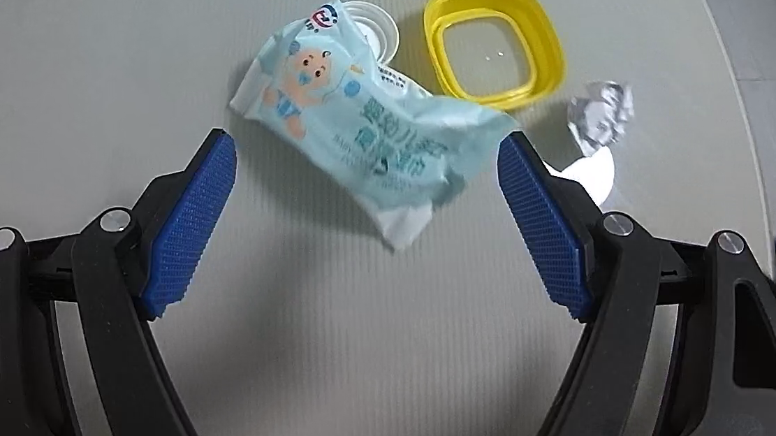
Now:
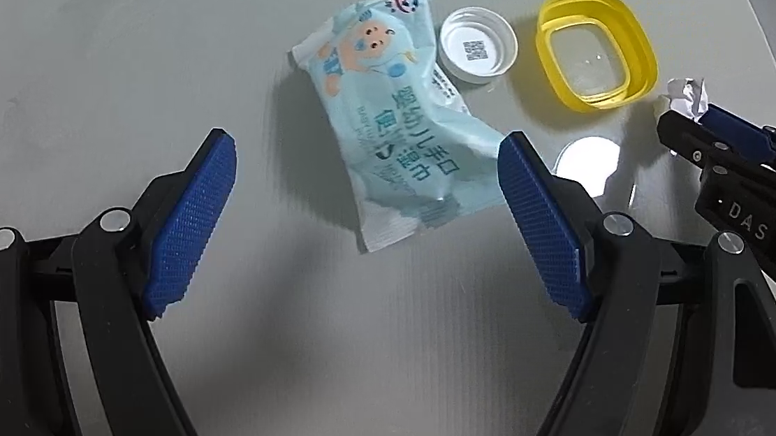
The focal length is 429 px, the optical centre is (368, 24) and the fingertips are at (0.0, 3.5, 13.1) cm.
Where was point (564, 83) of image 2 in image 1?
[456, 80]
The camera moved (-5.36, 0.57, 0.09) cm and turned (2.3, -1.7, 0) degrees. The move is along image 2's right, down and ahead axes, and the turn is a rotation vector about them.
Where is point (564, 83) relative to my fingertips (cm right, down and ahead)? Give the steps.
Same point in image 1: (456, 80)
Lens distortion: too large to triangulate
Depth by eye ≈ 19.6 cm
Right of the camera ≈ 9.7 cm
Down from the camera ≈ 2.9 cm
From the fingertips = (right, down, depth) − fingertips = (9.7, 2.9, 19.6) − (0.0, 3.5, 13.1) = (9.7, -0.6, 6.5) cm
Between the fingers? no
